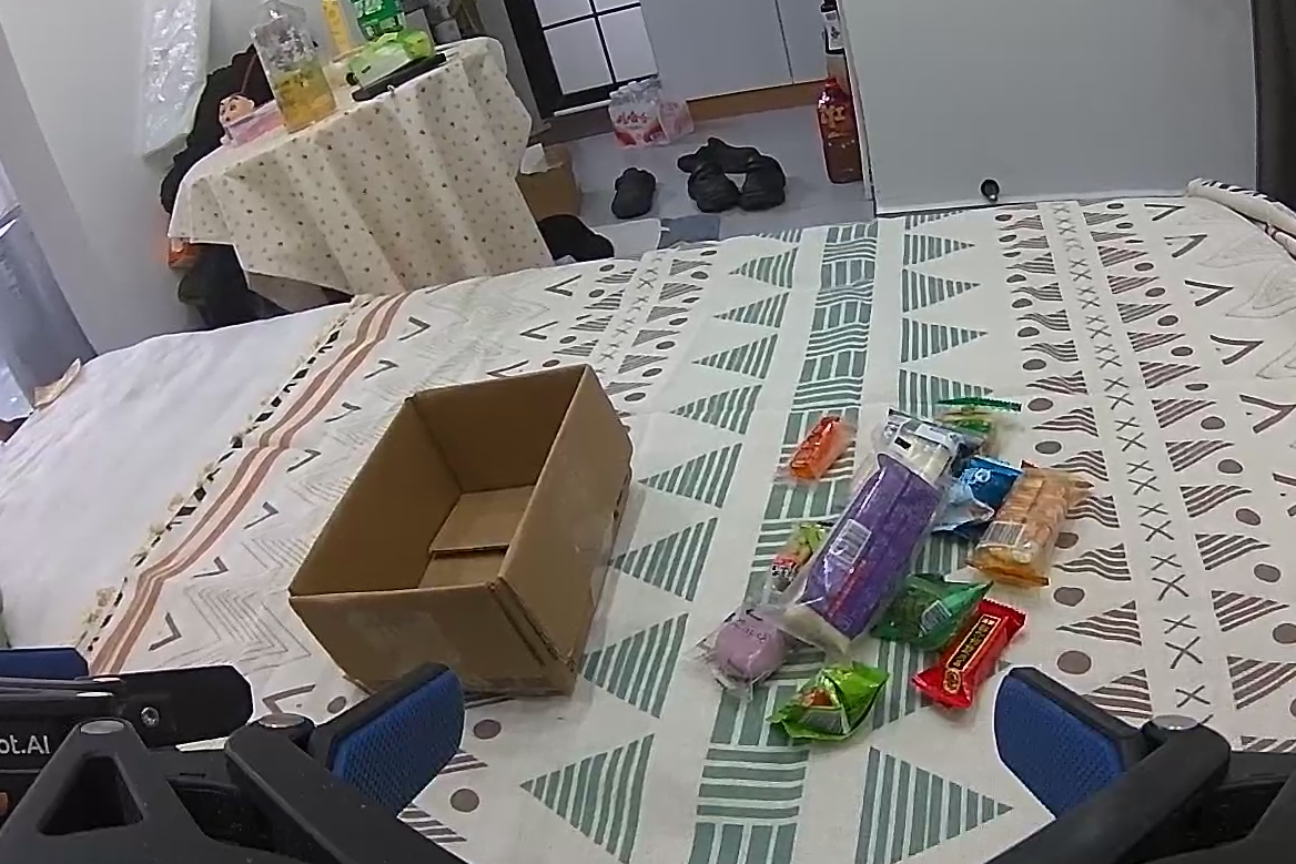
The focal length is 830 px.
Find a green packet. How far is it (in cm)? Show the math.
Location: (832, 703)
Opposite edges: (793, 741), (875, 668)
Apparent size = √((875 − 793)² + (741 − 668)²) = 110 px
Actual size ≈ 5.4 cm
Depth = focal length × actual size / apparent size = 830 × 5.4 / 110 = 40.7 cm
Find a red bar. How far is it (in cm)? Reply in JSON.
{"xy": [970, 651], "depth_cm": 39.9}
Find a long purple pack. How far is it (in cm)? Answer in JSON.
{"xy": [871, 544], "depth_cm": 43.2}
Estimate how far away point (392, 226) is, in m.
1.104
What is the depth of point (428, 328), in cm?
93.0
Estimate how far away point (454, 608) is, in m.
0.402
